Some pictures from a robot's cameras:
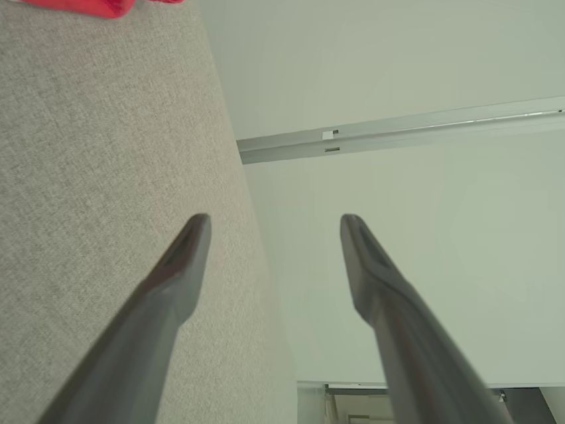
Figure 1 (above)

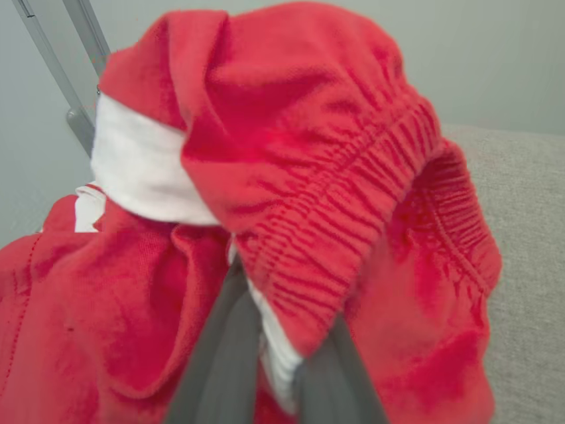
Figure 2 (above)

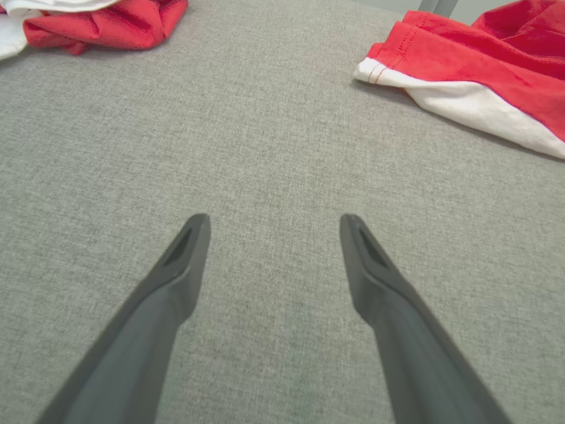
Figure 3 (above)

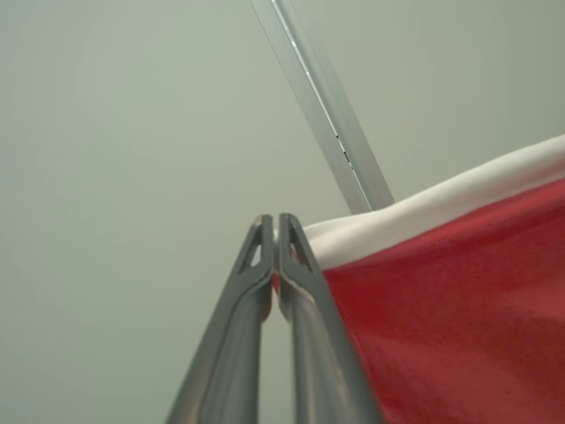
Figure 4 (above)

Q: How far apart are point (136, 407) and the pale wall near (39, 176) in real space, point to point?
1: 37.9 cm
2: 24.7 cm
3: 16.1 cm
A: 1
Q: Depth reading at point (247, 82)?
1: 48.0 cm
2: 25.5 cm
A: 1
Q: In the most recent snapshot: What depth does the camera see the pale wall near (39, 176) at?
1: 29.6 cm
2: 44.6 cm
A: 2
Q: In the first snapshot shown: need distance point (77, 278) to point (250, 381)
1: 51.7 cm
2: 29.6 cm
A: 2
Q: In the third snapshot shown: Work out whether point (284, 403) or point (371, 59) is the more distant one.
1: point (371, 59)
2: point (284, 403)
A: 1
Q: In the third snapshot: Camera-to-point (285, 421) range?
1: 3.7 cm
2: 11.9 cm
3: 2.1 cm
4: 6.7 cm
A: 2
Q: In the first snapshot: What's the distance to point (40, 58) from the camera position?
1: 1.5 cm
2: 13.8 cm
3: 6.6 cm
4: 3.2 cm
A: 2
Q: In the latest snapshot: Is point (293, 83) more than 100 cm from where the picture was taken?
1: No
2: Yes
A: 1
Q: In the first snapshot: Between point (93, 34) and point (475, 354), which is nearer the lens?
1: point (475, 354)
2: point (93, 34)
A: 2
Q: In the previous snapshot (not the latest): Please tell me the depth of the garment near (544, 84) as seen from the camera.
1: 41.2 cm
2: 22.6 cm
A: 2
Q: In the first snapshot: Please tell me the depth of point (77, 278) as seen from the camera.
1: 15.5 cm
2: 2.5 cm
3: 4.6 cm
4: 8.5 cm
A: 1
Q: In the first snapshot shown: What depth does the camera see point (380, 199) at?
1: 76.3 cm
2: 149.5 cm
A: 1
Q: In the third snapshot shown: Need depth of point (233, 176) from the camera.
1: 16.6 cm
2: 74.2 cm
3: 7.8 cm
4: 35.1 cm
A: 1
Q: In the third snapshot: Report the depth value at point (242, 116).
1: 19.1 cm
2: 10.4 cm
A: 1
